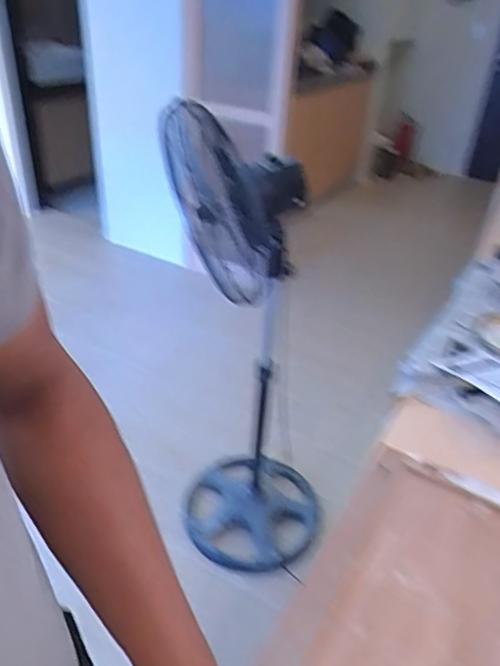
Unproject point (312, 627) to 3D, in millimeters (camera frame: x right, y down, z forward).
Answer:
(62, 293, 534)

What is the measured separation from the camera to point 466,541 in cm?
61.9

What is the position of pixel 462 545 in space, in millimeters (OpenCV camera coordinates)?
(243, 243, 613)

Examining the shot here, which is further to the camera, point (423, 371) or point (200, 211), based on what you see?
point (200, 211)

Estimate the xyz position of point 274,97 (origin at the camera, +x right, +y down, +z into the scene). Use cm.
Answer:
(10.6, -100.2, 228.4)

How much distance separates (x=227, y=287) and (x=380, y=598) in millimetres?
795

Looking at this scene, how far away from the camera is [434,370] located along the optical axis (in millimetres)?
894

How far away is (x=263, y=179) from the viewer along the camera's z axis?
1120 mm

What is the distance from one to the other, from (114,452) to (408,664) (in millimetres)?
353

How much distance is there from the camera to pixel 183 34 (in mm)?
2419

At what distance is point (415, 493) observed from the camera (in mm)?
679

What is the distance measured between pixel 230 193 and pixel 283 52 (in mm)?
1459

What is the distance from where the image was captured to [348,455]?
1832 mm

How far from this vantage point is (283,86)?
7.481ft

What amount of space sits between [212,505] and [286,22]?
6.252ft

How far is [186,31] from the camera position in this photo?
2408 millimetres

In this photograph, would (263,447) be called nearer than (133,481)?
No

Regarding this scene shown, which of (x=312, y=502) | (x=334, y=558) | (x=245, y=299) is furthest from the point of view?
(x=312, y=502)

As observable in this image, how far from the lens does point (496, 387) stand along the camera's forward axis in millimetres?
826

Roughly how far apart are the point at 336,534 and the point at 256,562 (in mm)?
983

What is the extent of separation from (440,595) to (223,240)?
79.6 cm

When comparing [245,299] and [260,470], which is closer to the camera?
[245,299]

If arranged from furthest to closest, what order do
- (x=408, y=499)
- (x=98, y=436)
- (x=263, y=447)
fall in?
(x=263, y=447)
(x=408, y=499)
(x=98, y=436)
